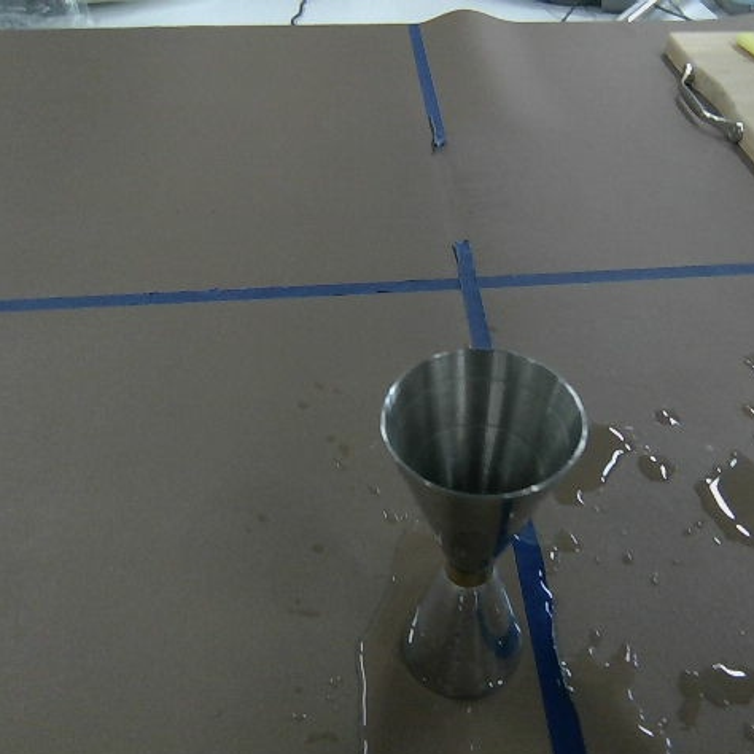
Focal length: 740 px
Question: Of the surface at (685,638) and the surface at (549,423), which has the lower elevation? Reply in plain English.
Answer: The surface at (685,638) is lower.

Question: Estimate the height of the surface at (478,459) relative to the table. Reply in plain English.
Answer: It's 8.8cm up.

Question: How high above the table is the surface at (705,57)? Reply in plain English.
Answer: It's 1.7cm up.

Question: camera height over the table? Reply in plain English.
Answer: It's 24.2cm up.

